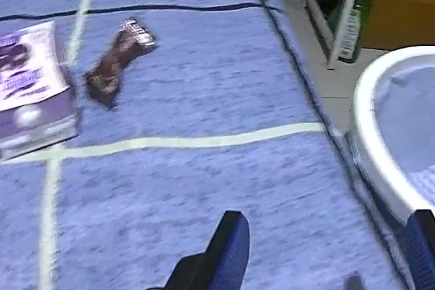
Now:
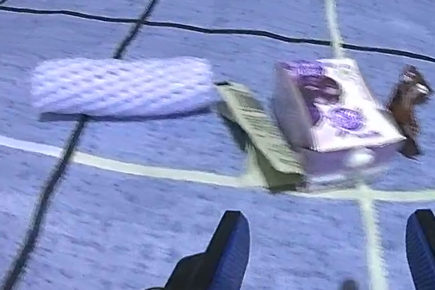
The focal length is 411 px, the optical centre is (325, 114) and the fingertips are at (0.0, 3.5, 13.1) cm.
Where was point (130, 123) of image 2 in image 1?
out of view
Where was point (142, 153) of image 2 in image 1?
out of view
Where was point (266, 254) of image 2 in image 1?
out of view
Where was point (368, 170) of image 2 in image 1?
[50, 128]
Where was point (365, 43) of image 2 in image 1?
[113, 5]
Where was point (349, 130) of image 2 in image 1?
[19, 90]
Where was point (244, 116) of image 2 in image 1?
out of view
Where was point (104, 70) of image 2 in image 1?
out of view
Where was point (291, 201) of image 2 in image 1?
out of view
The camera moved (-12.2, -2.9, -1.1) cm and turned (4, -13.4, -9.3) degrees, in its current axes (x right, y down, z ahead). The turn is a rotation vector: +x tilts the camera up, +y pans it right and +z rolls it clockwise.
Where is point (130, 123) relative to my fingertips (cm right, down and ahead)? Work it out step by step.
Match in image 1: out of view, so can't triangulate
Depth ≈ 22.4 cm
Right of the camera ≈ -11.6 cm
Down from the camera ≈ 0.6 cm
From the fingertips = (right, down, depth) - fingertips = (-11.6, 0.6, 22.4) - (0.0, 3.5, 13.1) = (-11.6, -2.9, 9.3) cm
Between the fingers? no
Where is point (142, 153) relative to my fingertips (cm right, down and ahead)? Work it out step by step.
Match in image 1: out of view, so can't triangulate
Depth ≈ 20.9 cm
Right of the camera ≈ -10.1 cm
Down from the camera ≈ 2.2 cm
From the fingertips = (right, down, depth) - fingertips = (-10.1, 2.2, 20.9) - (0.0, 3.5, 13.1) = (-10.1, -1.3, 7.8) cm
Between the fingers? no
